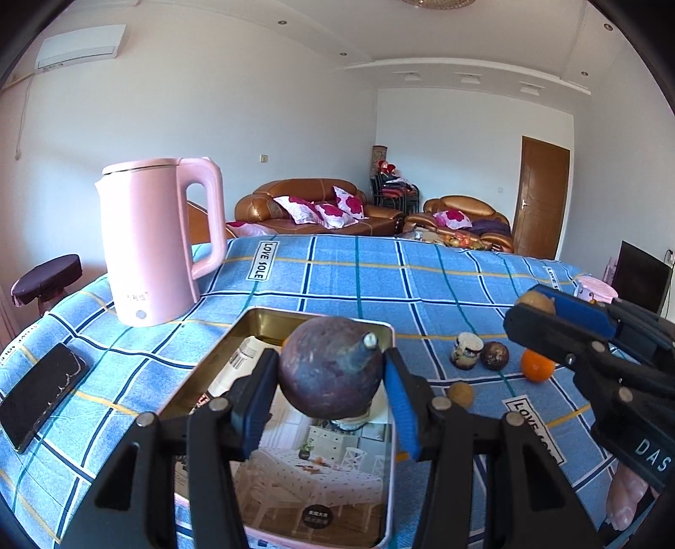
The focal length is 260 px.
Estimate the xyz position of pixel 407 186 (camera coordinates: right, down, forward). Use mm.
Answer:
(1229, -1630, 3736)

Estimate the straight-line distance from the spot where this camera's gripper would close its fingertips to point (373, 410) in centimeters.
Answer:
10.2

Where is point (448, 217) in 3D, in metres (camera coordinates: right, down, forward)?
(1.587, -0.963, 3.121)

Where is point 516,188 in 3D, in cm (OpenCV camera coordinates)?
(294.1, -157.9, 307.2)

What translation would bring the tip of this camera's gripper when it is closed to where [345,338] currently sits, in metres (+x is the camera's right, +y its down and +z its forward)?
(0.007, -0.014, -0.026)

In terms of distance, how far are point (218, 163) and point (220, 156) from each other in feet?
0.239

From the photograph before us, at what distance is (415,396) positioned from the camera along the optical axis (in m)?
0.082

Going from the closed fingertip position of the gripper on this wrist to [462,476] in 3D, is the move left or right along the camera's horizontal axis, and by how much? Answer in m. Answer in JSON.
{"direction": "right", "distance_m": 0.033}

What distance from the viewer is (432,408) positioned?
7.5 centimetres

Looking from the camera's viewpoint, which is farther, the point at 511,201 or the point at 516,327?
the point at 511,201

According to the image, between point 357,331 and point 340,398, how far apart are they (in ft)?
0.096

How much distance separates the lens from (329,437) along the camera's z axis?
0.175 meters

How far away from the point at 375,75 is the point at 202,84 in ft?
9.722

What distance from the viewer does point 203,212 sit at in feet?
3.532

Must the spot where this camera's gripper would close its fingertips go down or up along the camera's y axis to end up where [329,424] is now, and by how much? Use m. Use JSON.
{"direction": "down", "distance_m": 0.072}

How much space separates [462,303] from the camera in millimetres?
365

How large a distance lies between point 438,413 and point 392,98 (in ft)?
16.708

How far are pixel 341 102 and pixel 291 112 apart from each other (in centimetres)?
111.0

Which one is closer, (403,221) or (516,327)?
(516,327)

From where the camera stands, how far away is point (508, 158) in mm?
2972

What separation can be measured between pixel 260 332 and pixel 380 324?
0.425 feet

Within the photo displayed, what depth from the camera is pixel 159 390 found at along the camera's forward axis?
19.0 centimetres

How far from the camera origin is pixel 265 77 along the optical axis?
206.1cm

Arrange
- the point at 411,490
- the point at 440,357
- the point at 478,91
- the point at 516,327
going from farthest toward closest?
the point at 478,91 > the point at 440,357 > the point at 411,490 > the point at 516,327

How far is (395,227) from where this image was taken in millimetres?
3274

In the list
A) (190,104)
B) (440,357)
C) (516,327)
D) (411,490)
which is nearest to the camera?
(516,327)

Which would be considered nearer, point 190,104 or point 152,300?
point 152,300
